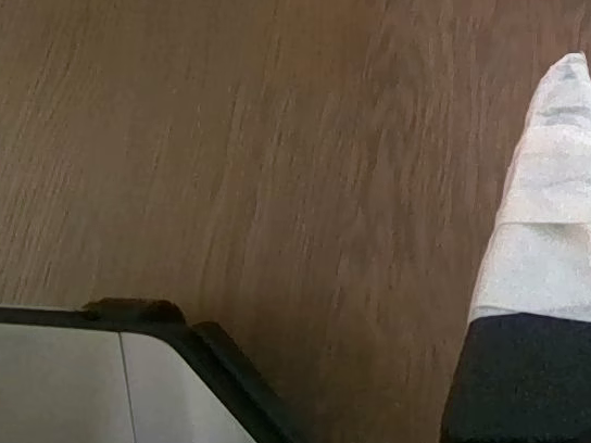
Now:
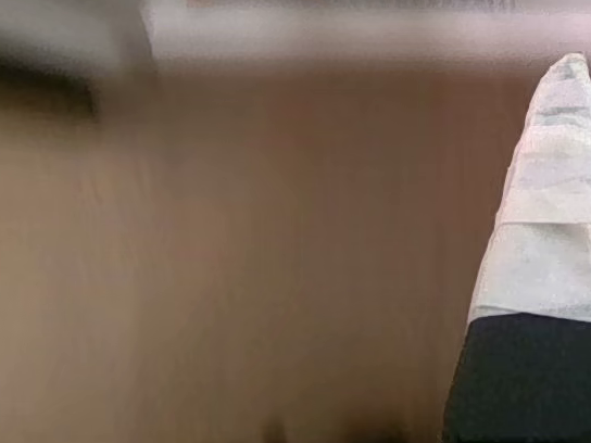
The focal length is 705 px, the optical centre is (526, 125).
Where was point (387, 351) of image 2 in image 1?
[172, 240]
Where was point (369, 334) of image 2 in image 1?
[150, 218]
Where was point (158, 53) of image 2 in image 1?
out of view
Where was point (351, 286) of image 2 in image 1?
[132, 154]
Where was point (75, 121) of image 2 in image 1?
out of view
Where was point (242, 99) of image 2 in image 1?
out of view
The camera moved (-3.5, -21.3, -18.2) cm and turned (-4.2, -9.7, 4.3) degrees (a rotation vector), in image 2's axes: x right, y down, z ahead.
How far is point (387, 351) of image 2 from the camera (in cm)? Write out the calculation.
In image 1: (172, 240)
Lens distortion: small
Without the rotation = (172, 240) rotated by (4.2, 9.7, -4.3) degrees = (320, 202)
Parallax in y = 202 - 351 = -149 px
Pixels from centre = 202 - 125 = 77 px
Depth = (focal length * move down - pixels from centre * move ahead) / parallax = (705 * (-21.3) - 77 * (-18.2)) / (-149) = (-15016.5 - (-1401.4)) / (-149) = -13615.1 / (-149) = 91.4 cm
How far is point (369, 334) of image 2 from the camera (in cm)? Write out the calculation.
In image 1: (150, 218)
Lens distortion: small
Without the rotation = (150, 218) rotated by (4.2, 9.7, -4.3) degrees = (299, 183)
Parallax in y = 183 - 334 = -151 px
Pixels from centre = 183 - 125 = 58 px
Depth = (focal length * move down - pixels from centre * move ahead) / parallax = (705 * (-21.3) - 58 * (-18.2)) / (-151) = (-15016.5 - (-1055.6)) / (-151) = -13960.9 / (-151) = 92.5 cm
